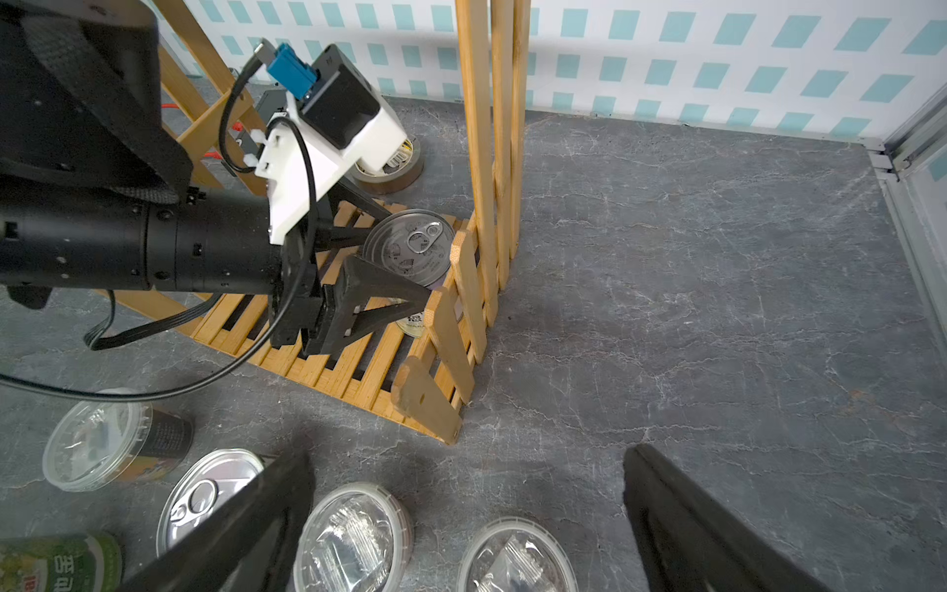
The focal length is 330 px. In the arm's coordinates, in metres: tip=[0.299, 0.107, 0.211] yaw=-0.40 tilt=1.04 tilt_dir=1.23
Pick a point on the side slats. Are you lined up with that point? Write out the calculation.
Side slats: at (484, 153)
Where the gripper would land if lowered straight down: (491, 500)
Offset right in the picture ≈ 0.007 m (measured in the arm's xy plane; from this camera angle, the point appears left of the landing spot)
Offset up in the picture ≈ 0.140 m
Picture right, in the arm's axes = (cos(yaw), sin(yaw)) = (cos(-0.40), sin(-0.40)) = (0.921, -0.389)
Picture up, in the arm's axes = (-sin(yaw), cos(yaw)) = (0.389, 0.921)
Move = offset right × picture right + offset up × picture up = 0.007 × (0.921, -0.389) + 0.140 × (0.389, 0.921) = (0.061, 0.126) m
Target = tip + move = (0.299, 0.107) + (0.061, 0.126) = (0.360, 0.233) m
Length of the move = √(0.061² + 0.126²) = 0.140 m
Lined up (within 0.02 m)? 0.140 ≥ 0.02, so no
